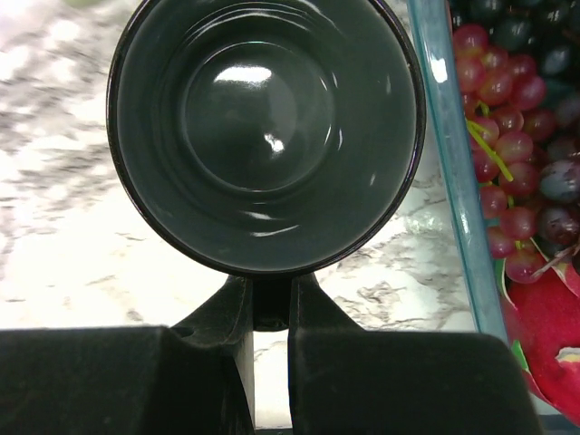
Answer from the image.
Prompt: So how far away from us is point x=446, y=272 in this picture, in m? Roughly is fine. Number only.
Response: 0.27

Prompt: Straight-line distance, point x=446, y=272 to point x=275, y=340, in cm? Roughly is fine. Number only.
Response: 15

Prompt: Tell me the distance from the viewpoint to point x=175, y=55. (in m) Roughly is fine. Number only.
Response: 0.12

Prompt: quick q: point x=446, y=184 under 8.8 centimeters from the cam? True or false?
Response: false

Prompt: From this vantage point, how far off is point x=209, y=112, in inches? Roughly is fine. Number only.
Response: 6

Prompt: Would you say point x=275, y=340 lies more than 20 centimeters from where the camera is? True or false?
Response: true

